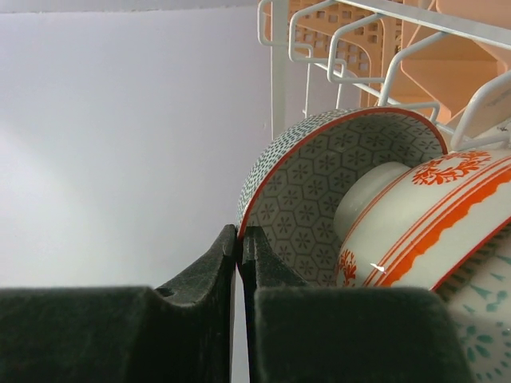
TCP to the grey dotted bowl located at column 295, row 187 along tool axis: 0.03 metres
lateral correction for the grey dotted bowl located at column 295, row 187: Right
